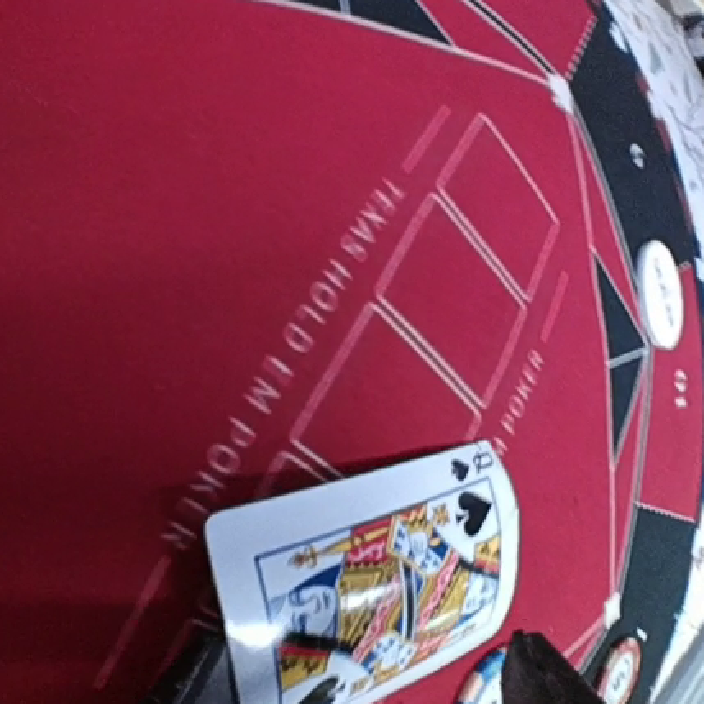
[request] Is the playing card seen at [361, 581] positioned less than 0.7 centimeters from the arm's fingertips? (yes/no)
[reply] No.
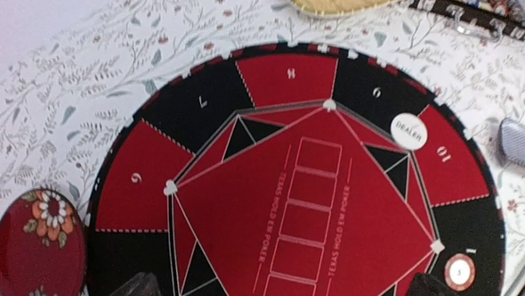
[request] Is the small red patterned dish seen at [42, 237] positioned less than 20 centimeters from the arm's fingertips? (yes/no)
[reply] No.
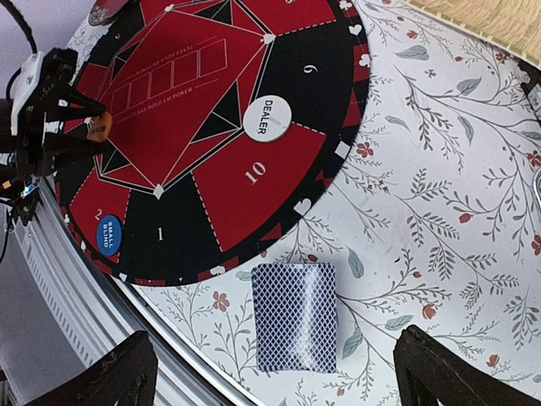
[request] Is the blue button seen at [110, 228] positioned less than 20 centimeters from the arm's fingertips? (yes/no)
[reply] No.
